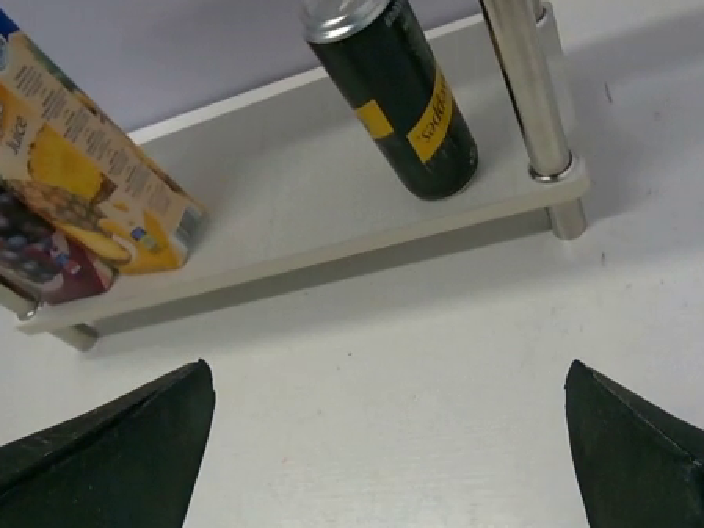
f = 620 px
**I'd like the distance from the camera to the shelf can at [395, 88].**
0.339 metres.

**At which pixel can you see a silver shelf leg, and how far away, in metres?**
[521, 57], 0.318 metres

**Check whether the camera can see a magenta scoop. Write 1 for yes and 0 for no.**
0

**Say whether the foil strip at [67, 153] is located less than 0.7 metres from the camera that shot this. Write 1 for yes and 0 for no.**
Not visible.

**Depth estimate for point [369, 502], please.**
0.385 metres.

